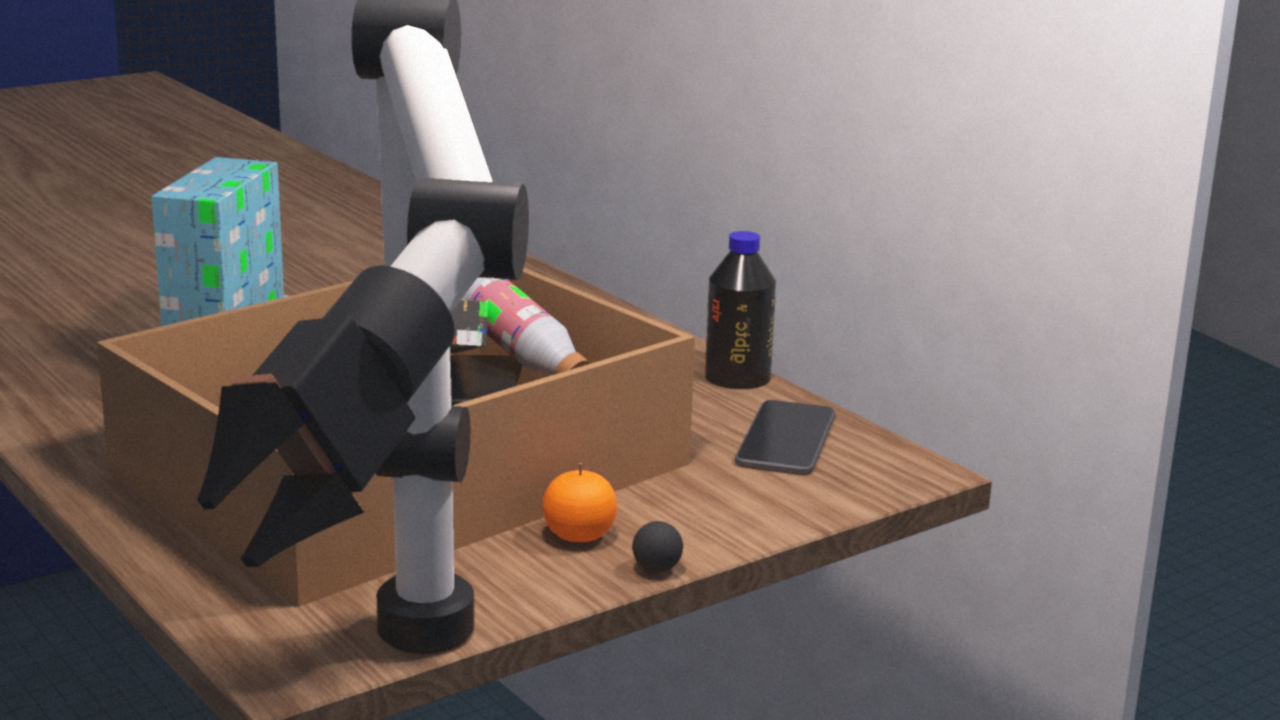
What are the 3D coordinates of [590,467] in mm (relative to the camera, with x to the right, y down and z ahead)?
(-41, 90, 1521)

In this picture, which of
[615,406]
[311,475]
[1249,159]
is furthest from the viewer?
[1249,159]

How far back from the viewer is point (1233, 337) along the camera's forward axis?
4381 mm

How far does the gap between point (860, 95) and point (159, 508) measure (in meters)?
0.88

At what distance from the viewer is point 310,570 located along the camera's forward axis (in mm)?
1350

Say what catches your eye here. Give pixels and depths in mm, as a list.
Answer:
- phone (785, 437): 1644 mm

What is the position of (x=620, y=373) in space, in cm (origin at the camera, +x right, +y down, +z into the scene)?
(-1.6, 1.1, 151.2)

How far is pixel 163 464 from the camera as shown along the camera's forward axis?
147.2 centimetres

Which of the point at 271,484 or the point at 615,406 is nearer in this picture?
the point at 271,484

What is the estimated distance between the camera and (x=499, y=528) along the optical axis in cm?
147.0

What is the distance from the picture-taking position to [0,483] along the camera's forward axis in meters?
3.08

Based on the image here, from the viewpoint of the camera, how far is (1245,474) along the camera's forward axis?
3.70 m

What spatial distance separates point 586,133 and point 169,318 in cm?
85.3

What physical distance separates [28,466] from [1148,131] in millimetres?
1034

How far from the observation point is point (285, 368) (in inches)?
34.92

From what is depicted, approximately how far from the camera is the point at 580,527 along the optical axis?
1434 mm

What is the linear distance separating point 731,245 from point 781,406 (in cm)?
16.2

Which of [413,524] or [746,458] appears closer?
[413,524]
